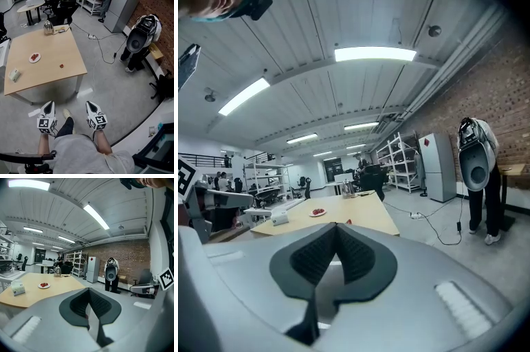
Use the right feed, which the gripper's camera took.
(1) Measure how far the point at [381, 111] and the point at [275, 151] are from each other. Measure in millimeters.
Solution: 4727 mm
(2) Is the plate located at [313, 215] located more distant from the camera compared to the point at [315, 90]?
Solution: no
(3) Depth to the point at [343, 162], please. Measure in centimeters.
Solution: 516.6 cm
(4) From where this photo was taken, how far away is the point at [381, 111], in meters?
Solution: 3.005 m
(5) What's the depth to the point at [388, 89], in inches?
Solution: 84.7 in
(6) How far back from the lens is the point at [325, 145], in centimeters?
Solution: 476.4 cm
